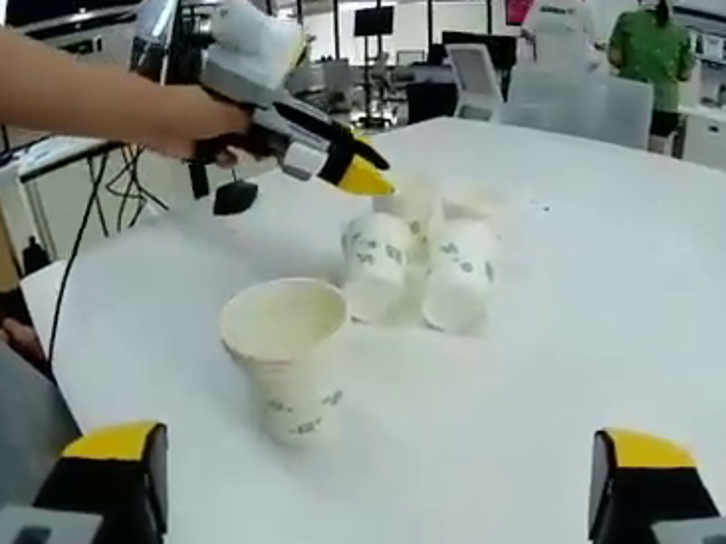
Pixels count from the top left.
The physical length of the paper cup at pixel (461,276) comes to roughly 10.3 cm.
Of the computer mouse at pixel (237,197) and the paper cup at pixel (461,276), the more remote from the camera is the computer mouse.
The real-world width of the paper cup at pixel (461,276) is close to 5.3 cm.
